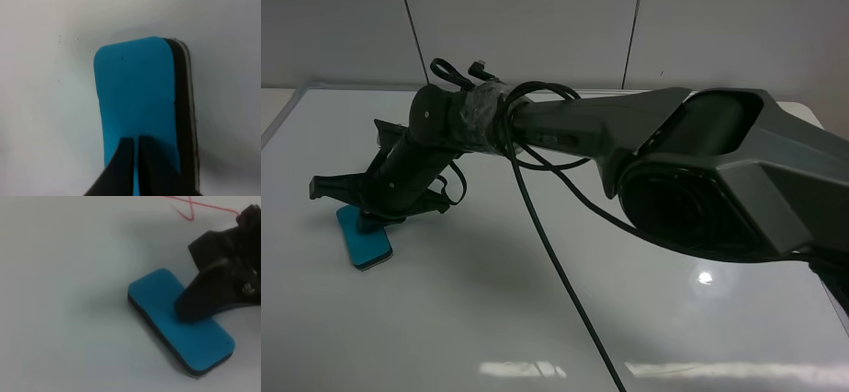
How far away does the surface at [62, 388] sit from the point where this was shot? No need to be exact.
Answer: About 381 millimeters from the camera.
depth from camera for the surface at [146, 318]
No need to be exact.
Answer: Approximately 409 millimeters.
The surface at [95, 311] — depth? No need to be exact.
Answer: 416 millimeters.
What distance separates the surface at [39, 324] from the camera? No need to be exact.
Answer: Close to 407 millimeters.
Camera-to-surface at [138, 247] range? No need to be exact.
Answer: The depth is 449 millimeters.
